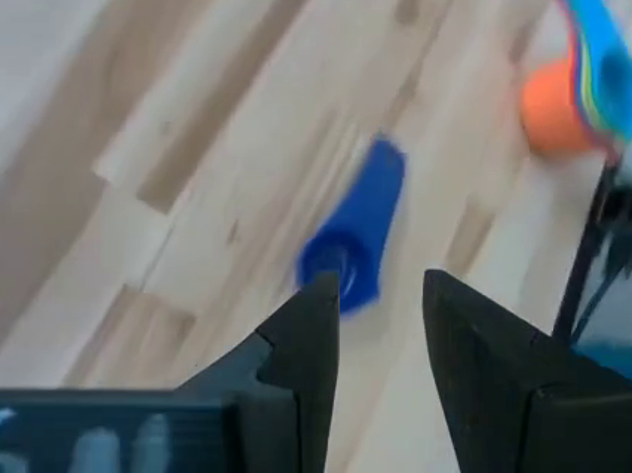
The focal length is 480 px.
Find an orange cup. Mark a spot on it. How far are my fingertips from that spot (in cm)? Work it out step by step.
Where the fingertips would meet: pixel (387, 294), depth ≈ 11.0 cm
Orange cup: pixel (555, 129), depth ≈ 39.7 cm
Ahead = object depth - fingertip depth = 39.7 - 11.0 = 28.7 cm
Right of the fingertips ≈ 16.6 cm
Down from the fingertips ≈ -8.6 cm
Distance = √(ahead² + right² + down²) = √(28.7² + 16.6² + (-8.6)²) = 34.3 cm
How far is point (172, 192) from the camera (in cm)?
26.6
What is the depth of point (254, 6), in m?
0.298
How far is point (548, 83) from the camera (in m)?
0.394
